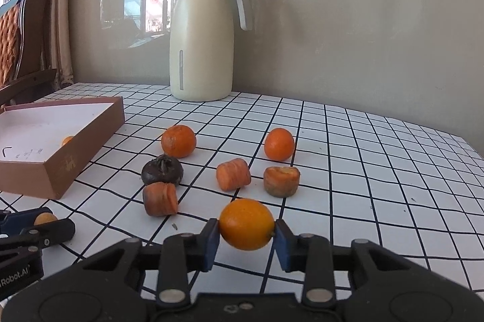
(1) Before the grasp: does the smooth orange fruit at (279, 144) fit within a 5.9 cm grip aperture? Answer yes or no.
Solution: yes
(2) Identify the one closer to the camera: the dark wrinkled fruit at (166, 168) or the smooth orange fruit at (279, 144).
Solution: the dark wrinkled fruit
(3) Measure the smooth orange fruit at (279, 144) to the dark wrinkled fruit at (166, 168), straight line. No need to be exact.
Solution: about 13 cm
